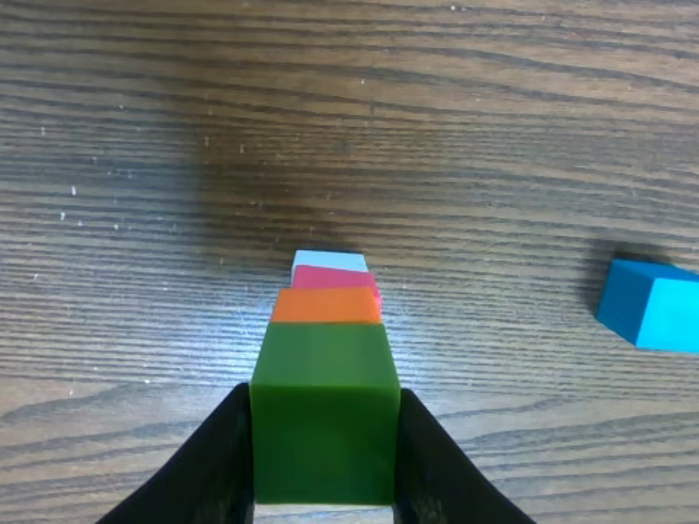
Tell me the distance from the camera to the blue cube at (661, 304). (Unit: meters)
About 0.167 metres.
What's the distance between the blue cube at (661, 304) and the spot at (89, 383), in meters?
About 0.219 metres.
hey which is further back, the orange cube at (325, 304) or the green cube at (325, 382)
The orange cube.
Next, the distance between the green cube at (325, 382) and the orange cube at (325, 304). (Unit: meters)
About 0.038 metres.
Quick one: depth of the pale cube at (332, 261), in meters?
About 0.168 metres.
